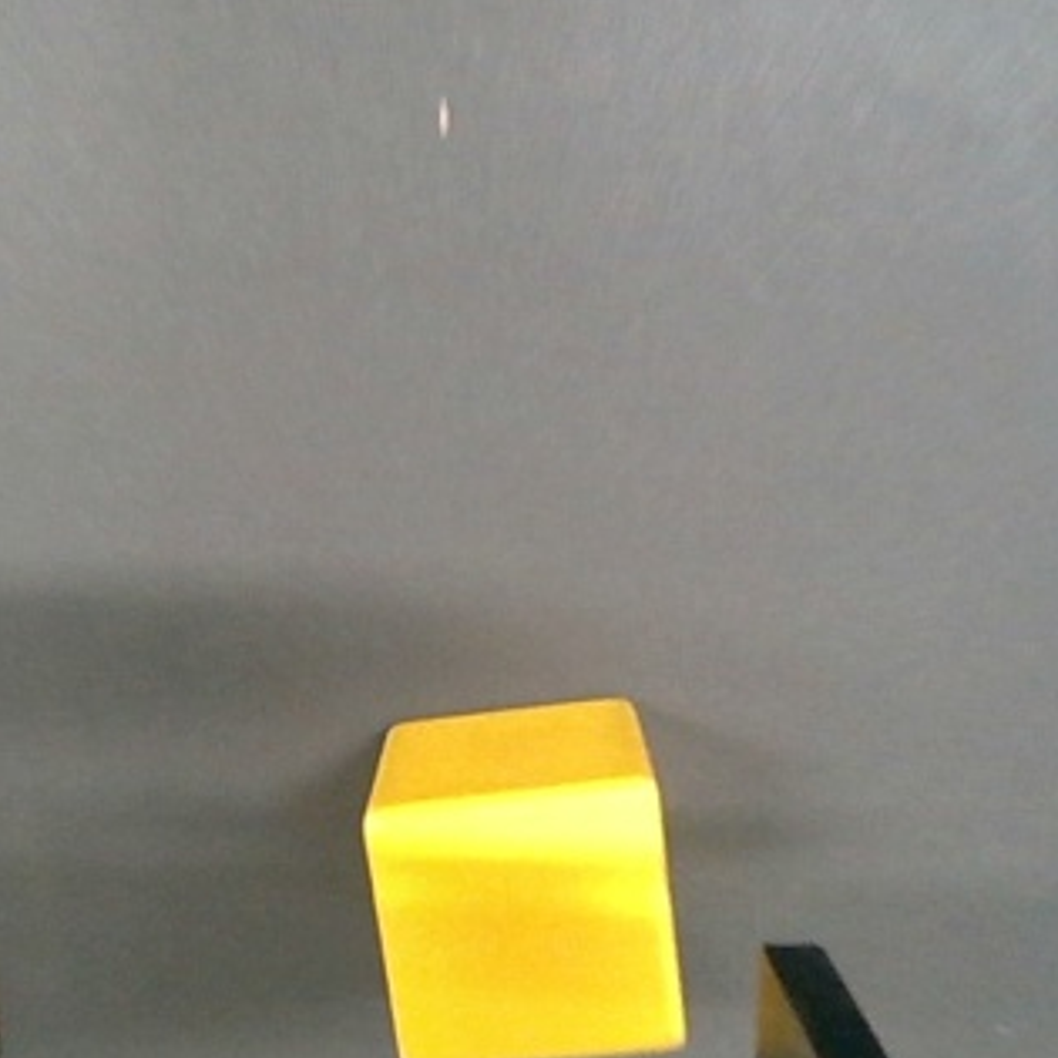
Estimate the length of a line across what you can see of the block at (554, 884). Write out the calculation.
Physical span: about 4.8 cm
Endpoints: (374, 905), (668, 871)
Span in pixels = sqrt((668 - 374)^2 + (905 - 871)^2) = 296 px
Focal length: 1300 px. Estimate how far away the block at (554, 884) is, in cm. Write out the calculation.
Depth = focal length * physical span / span in pixels = 1300 * 4.8 / 296 = 21.1 cm
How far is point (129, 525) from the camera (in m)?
0.266
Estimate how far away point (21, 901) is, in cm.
28.0
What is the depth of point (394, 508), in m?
0.263
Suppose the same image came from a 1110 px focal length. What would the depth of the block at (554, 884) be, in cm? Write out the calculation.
Depth = focal length * physical span / span in pixels = 1110 * 4.8 / 296 = 18.0 cm
